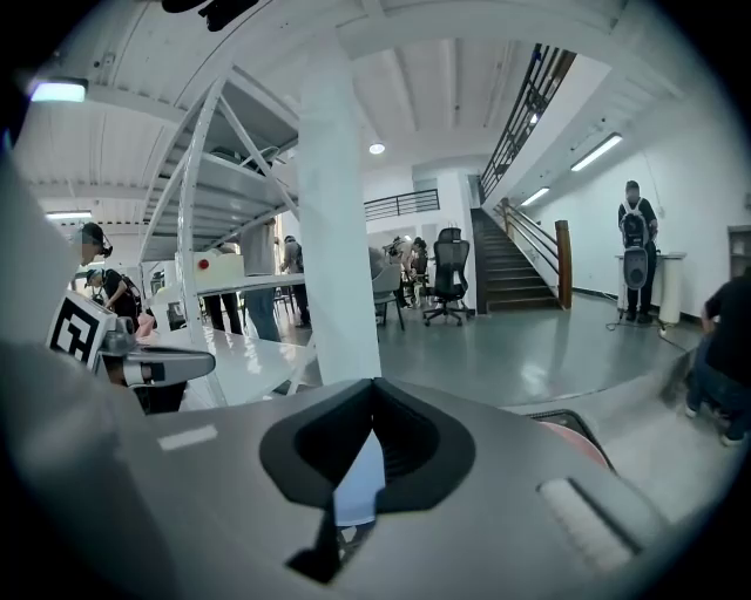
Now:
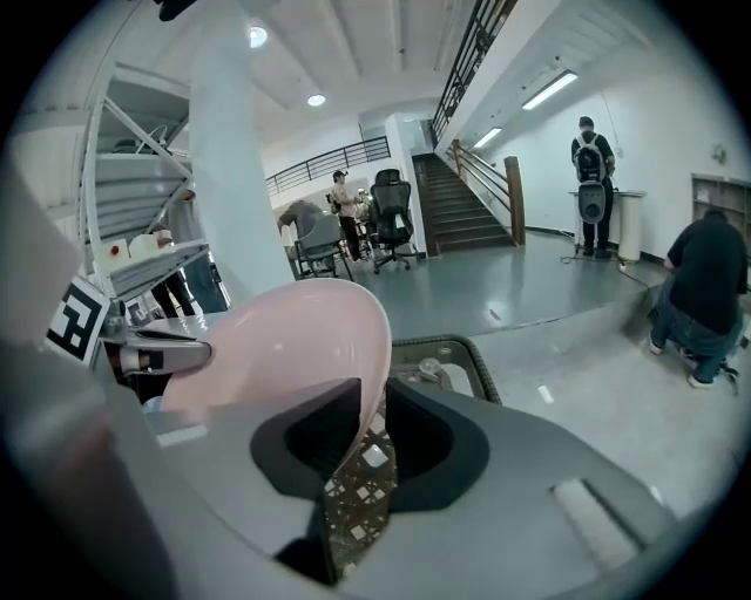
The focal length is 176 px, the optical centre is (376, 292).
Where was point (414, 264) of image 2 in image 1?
[464, 320]
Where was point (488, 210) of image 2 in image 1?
[534, 269]
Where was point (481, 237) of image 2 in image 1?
[529, 298]
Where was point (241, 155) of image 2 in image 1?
[351, 202]
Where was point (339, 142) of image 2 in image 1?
[393, 190]
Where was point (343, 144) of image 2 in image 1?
[396, 193]
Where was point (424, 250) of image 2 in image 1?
[474, 307]
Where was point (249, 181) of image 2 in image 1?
[355, 230]
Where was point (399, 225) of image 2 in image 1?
[456, 281]
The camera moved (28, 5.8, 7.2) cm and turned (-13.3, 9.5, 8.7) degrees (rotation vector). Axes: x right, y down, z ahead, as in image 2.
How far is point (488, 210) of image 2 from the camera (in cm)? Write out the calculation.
Match in image 1: (534, 269)
Lens distortion: too large to triangulate
Depth by eye: about 264.2 cm
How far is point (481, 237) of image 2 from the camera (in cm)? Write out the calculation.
Match in image 1: (529, 298)
Lens distortion: too large to triangulate
Depth by eye: about 235.5 cm
